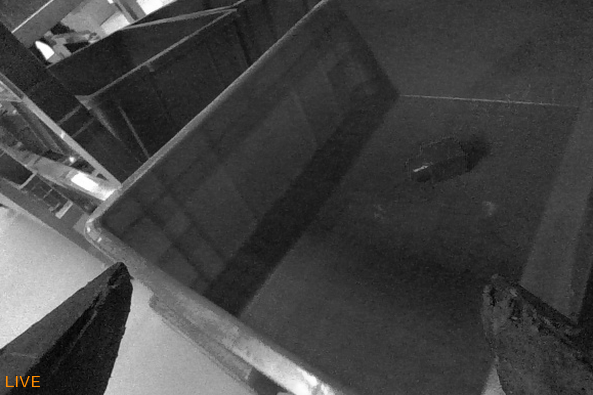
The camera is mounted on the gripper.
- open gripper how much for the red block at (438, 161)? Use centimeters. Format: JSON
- {"result_cm": 6.1}
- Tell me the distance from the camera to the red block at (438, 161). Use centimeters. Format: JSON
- {"result_cm": 43.1}
